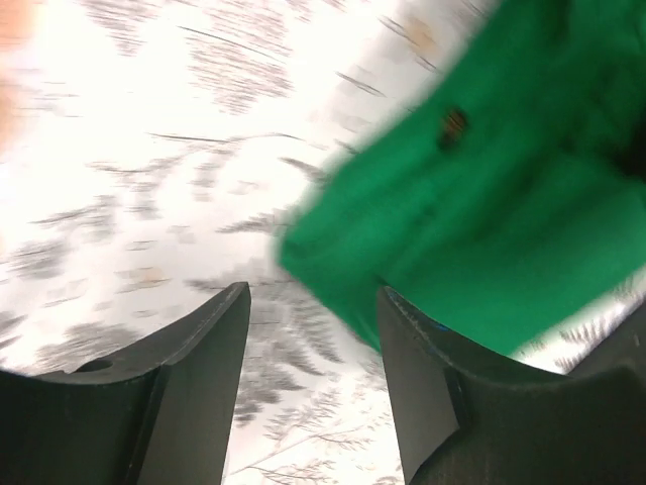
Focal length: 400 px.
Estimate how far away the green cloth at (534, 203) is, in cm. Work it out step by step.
Real size ~ 11.7 cm
Endpoints: (428, 98), (616, 285)
Size in pixels = sqrt((616 - 428)**2 + (285 - 98)**2) = 265 px
Distance = focal length * real size / size in pixels = 400 * 11.7 / 265 = 17.7 cm
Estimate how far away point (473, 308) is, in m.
0.19
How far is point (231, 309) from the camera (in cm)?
12.1
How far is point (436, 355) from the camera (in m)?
0.08
